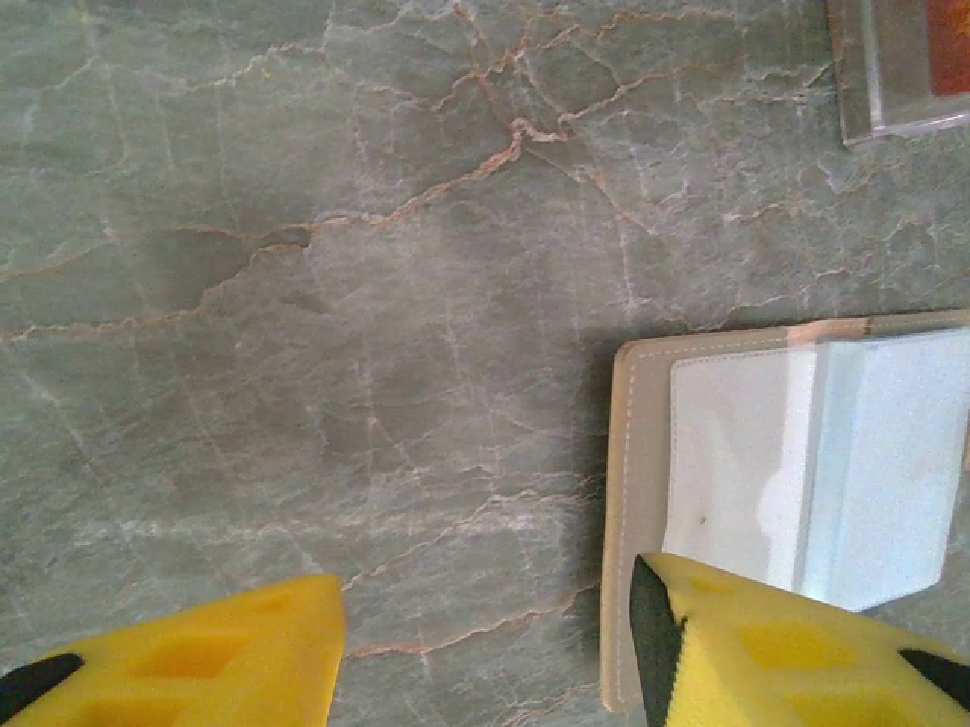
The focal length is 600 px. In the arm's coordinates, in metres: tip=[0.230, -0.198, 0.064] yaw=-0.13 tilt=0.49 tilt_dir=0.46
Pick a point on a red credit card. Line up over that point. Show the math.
Red credit card: at (944, 38)
Spot straight below the gripper: (395, 472)
Offset right in the image ≈ 0.156 m
Offset up in the image ≈ 0.107 m
Image right, in the arm's axes = (cos(yaw), sin(yaw)) = (cos(-0.13), sin(-0.13)) = (0.992, -0.130)
Image up, in the arm's axes = (-sin(yaw), cos(yaw)) = (0.130, 0.992)
Move = offset right * image right + offset up * image up = 0.156 * (0.992, -0.130) + 0.107 * (0.130, 0.992) = (0.169, 0.086) m
New position = tip + move = (0.230, -0.198) + (0.169, 0.086) = (0.399, -0.112) m
Length of the move = sqrt(0.169^2 + 0.086^2) = 0.190 m
Lined up already (within 0.02 m)? 0.190 >= 0.02, so no
